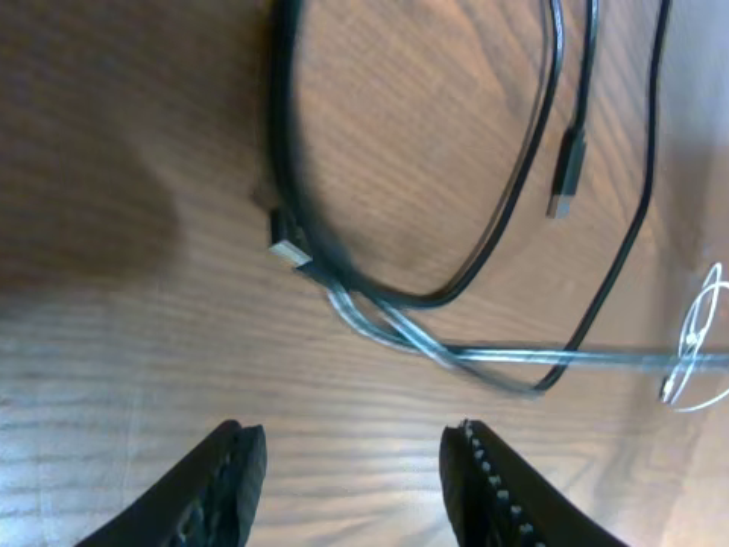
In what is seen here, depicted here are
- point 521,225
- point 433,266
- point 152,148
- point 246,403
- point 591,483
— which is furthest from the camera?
point 591,483

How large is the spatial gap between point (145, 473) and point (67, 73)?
0.099 m

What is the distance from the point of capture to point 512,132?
0.215 m

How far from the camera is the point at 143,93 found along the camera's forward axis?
0.351 ft

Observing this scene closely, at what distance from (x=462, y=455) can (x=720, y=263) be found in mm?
684

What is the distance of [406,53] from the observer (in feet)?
0.523

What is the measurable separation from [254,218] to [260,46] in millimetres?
44

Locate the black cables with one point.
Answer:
(470,272)

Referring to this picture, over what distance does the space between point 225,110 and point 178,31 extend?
0.065 ft

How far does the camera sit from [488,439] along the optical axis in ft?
0.270

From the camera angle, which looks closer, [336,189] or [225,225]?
[225,225]

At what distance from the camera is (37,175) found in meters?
0.097

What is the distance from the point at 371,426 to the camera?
0.196 metres

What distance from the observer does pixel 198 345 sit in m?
0.132

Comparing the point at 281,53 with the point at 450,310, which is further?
the point at 450,310

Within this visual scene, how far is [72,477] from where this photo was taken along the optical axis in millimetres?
116

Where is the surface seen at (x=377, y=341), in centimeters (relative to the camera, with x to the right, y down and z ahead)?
(0.5, 2.5, 18.5)

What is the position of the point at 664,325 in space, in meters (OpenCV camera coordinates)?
(0.302, 0.053, 0.499)

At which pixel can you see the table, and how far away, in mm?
[46,379], 107 mm
